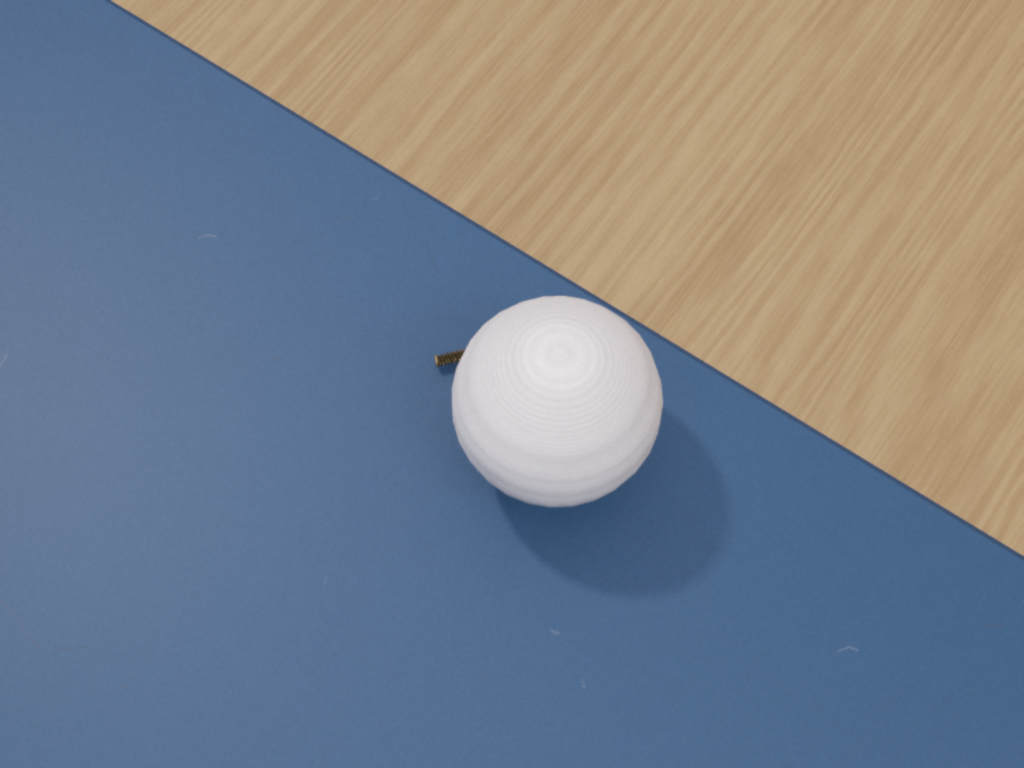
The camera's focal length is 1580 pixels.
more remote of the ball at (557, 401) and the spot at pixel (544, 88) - The spot at pixel (544, 88).
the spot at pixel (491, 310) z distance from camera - 362 millimeters.
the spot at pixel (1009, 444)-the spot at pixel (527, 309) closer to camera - The spot at pixel (527, 309).
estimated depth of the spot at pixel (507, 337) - 314 millimeters.
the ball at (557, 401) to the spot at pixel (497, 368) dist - 14 millimeters.
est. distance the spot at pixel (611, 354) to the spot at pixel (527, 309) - 20 millimeters.
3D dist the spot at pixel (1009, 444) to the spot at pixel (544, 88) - 502 millimeters.
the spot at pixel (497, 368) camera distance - 311 millimeters.
